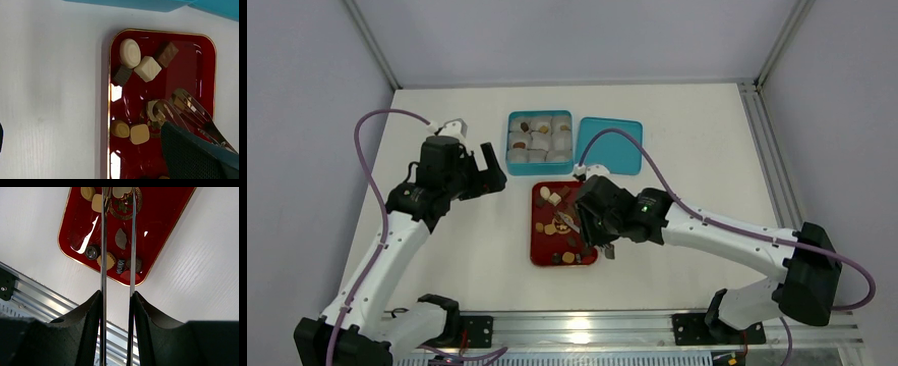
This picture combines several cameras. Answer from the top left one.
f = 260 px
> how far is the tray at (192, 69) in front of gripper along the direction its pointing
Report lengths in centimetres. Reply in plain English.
Ignoring sideways offset, the tray at (192, 69) is ahead of the fingertips along the tool axis by 19.1 centimetres.
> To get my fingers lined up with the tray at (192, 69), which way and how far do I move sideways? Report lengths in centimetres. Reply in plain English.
The TCP must translate sideways to align with the tray at (192, 69), by 16.0 centimetres to the right.
